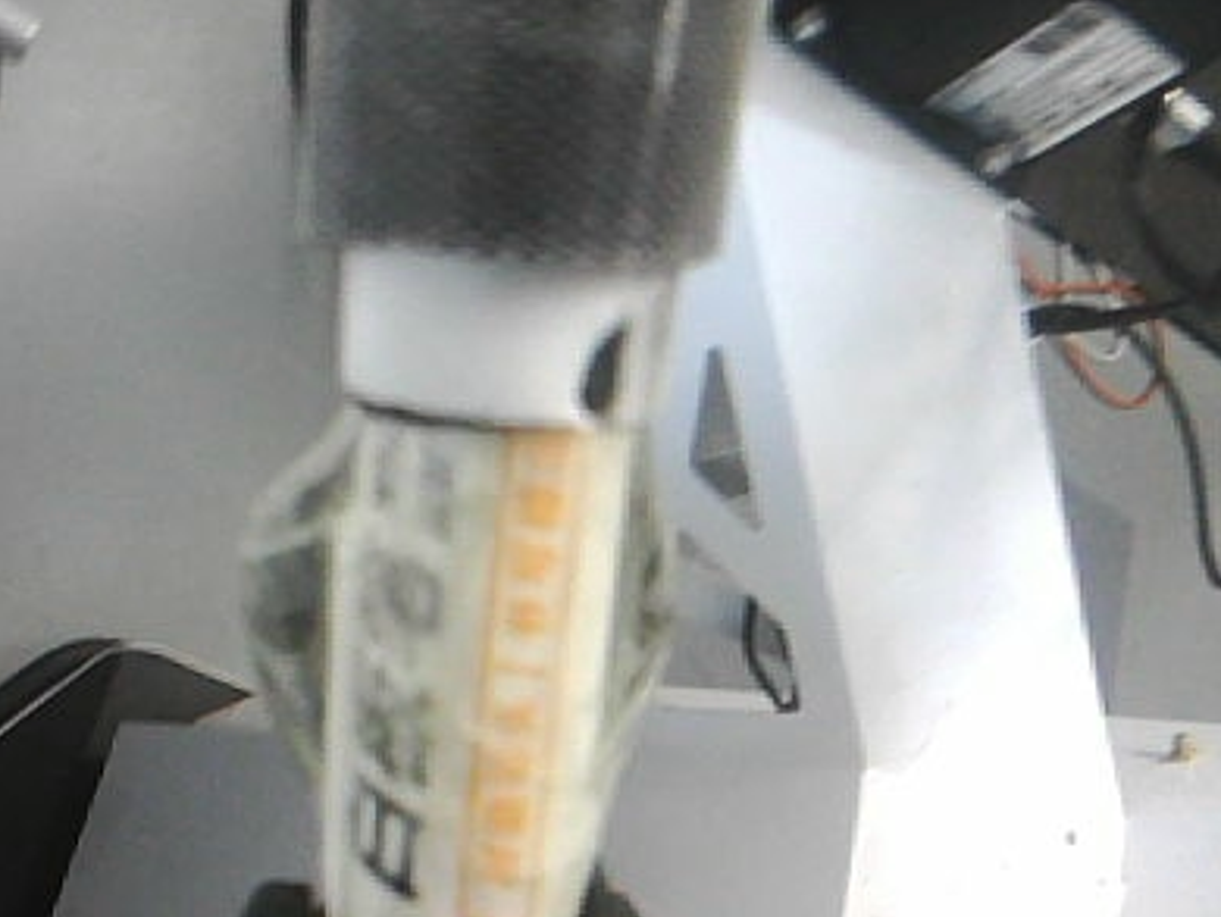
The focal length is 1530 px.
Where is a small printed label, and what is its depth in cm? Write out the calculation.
Pixel: (1087, 61)
Edges: (979, 132), (1143, 28)
Span in pixels = √((1143 − 979)² + (132 − 28)²) = 194 px
Actual span ≈ 4.8 cm
Distance from the camera = focal length × actual span ÷ span in pixels = 1530 × 4.8 ÷ 194 = 37.9 cm
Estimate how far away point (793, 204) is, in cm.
41.1
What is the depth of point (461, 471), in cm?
8.3
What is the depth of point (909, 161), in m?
0.42
